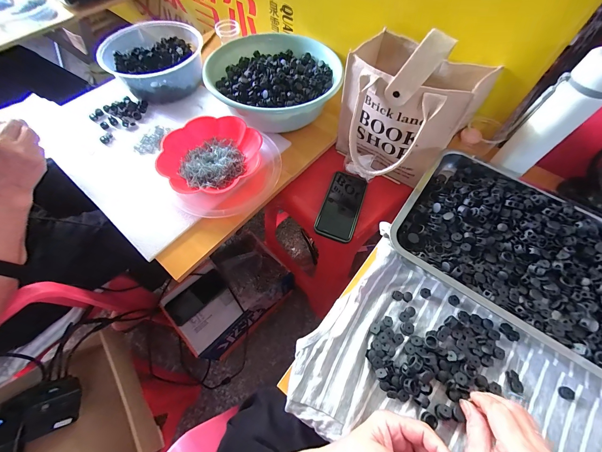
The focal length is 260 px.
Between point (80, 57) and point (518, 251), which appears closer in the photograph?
point (518, 251)

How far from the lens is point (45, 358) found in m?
0.539

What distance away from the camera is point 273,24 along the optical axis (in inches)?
27.41

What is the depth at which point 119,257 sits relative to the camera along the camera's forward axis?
598mm

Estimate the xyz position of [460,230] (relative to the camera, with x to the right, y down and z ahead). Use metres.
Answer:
(0.251, 0.007, 0.411)

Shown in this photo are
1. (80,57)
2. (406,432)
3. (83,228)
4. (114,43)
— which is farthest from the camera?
(80,57)

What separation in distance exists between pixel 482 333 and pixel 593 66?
1.229ft

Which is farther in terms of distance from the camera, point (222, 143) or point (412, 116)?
point (222, 143)

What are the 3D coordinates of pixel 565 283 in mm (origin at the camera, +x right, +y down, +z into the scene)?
(388, 85, 384)

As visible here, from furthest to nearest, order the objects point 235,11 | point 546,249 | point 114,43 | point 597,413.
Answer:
point 235,11, point 114,43, point 546,249, point 597,413

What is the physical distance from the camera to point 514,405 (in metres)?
0.281

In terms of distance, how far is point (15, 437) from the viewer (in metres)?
0.459

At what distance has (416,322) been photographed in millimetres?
371

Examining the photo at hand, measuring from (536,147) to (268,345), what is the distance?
0.843 metres

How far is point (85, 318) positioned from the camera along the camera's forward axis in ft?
1.844

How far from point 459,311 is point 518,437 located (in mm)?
154

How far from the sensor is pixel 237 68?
609mm

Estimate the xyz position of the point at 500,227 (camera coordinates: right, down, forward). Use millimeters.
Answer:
(314, 3, 411)

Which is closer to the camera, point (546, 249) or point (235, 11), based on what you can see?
point (546, 249)

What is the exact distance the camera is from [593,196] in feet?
1.471

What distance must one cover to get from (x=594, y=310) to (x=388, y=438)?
13.71 inches

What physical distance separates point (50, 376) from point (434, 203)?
770 millimetres

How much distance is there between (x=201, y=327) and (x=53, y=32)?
4.114ft
